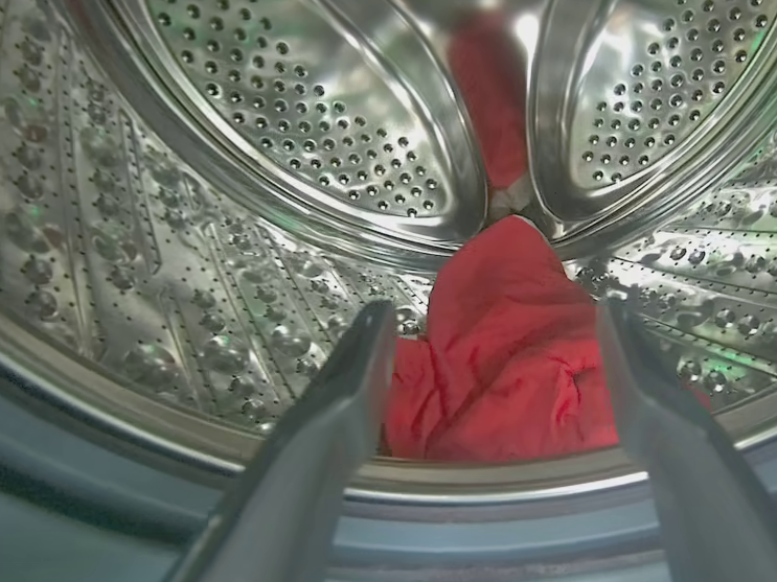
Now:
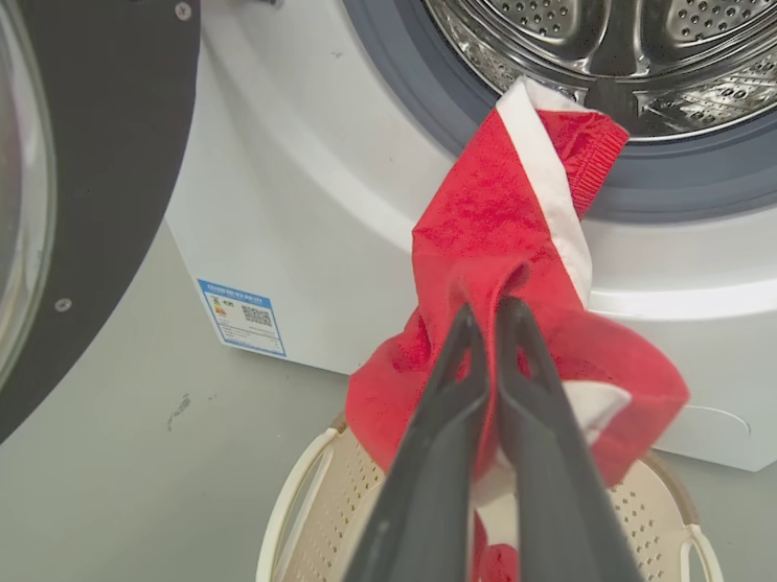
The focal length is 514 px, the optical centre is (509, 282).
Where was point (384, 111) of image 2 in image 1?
out of view
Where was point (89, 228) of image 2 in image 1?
out of view
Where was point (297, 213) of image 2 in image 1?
out of view
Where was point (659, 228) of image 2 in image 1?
out of view
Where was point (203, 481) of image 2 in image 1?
out of view
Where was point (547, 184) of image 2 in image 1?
out of view
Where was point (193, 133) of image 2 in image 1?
out of view
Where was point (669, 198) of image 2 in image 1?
out of view
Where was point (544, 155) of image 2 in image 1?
out of view
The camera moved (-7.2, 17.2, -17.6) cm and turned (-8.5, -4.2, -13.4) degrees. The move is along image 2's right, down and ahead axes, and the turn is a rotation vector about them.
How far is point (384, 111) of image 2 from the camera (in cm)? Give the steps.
In image 1: out of view, so can't triangulate
Estimated depth ≈ 32.3 cm
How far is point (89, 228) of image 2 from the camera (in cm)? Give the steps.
In image 1: out of view, so can't triangulate
Estimated depth ≈ 24.4 cm
